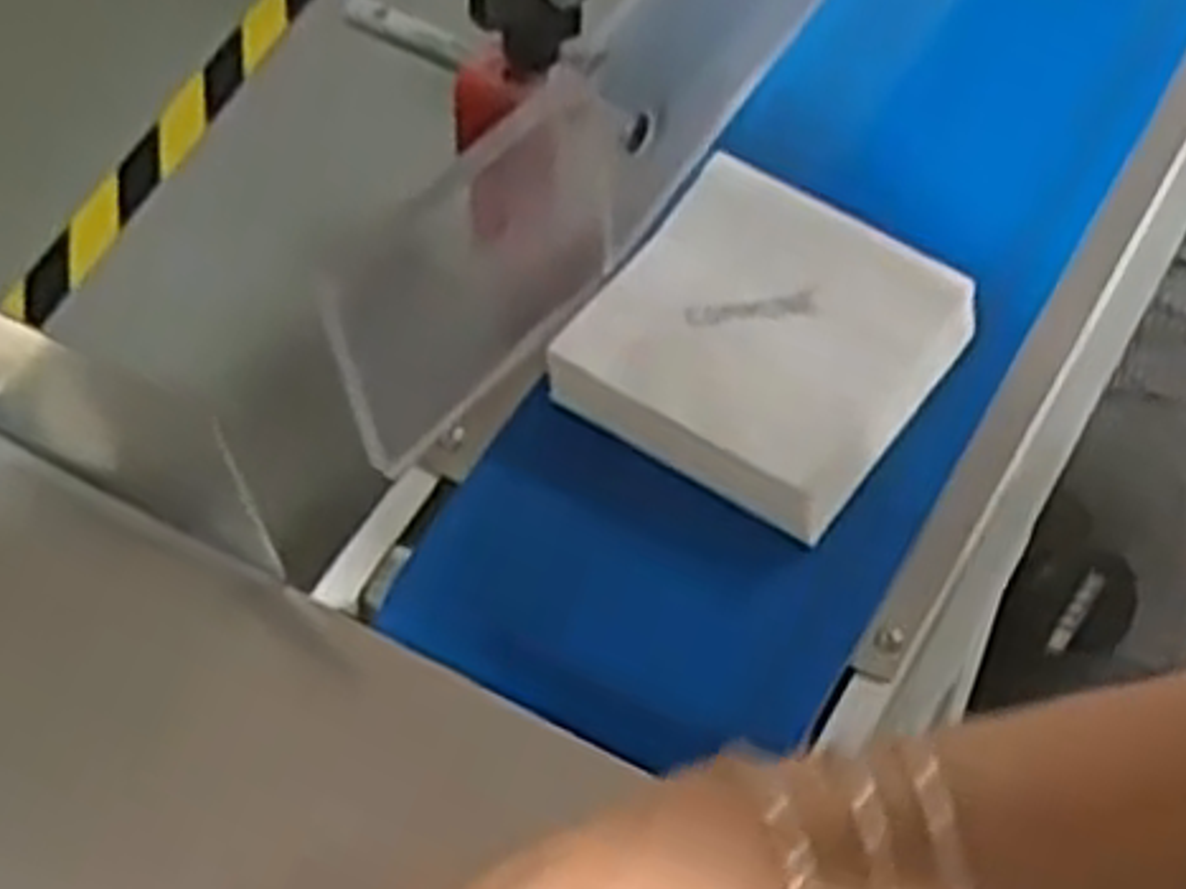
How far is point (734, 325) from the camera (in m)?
0.578
